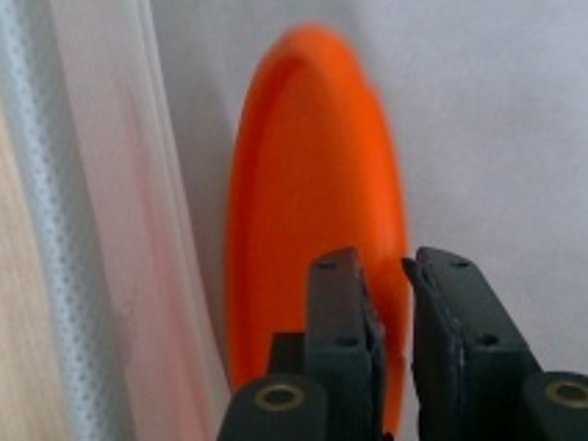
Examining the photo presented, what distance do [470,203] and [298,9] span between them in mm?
112

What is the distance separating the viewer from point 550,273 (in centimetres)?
26.4

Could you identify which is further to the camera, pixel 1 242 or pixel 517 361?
pixel 1 242

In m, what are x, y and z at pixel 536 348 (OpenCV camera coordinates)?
(0.110, 0.058, 0.262)

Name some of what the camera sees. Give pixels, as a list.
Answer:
- orange plate (312,184)

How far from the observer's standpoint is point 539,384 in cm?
6.9

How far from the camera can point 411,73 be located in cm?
26.4

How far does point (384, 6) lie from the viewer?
0.265 m

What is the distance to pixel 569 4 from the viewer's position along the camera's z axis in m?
0.268

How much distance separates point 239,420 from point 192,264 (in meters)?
0.194

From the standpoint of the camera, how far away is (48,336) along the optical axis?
0.832ft

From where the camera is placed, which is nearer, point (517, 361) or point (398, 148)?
point (517, 361)

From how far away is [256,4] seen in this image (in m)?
0.262

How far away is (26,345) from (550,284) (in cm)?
22.7

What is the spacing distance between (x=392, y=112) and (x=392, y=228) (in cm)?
15.1

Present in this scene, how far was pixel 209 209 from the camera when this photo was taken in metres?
0.259

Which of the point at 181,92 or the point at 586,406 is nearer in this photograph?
the point at 586,406

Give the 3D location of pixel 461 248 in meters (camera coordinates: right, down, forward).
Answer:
(0.075, 0.012, 0.262)
